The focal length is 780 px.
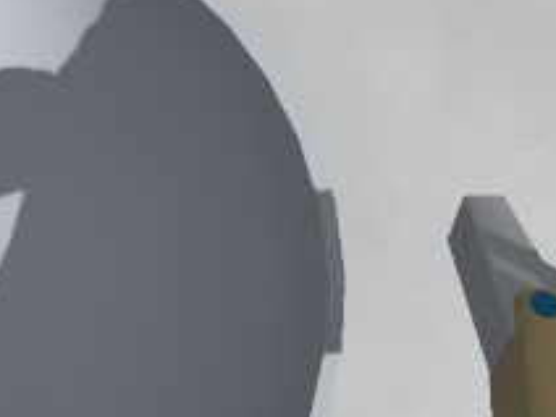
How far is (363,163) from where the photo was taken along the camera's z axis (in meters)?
0.190

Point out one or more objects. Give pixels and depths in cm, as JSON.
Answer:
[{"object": "bowl", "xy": [14, 161], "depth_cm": 17.4}]

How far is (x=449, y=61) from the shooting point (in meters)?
0.195

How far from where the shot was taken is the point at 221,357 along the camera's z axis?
0.166 m

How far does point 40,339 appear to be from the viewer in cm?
17.1

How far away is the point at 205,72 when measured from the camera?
16.0 cm

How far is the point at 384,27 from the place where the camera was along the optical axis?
0.635 ft

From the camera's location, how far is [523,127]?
196mm
